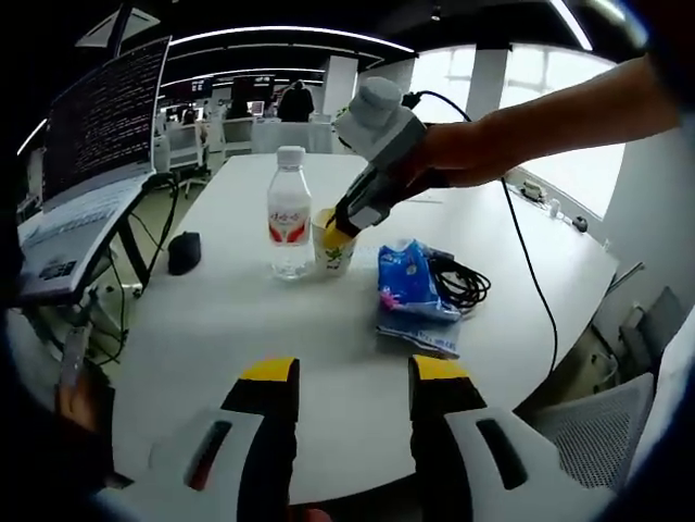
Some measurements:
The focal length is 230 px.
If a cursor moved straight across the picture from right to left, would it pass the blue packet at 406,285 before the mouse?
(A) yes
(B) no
(A)
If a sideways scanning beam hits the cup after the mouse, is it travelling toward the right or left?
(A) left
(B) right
(B)
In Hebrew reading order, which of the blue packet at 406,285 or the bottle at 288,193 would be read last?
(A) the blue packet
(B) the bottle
(B)
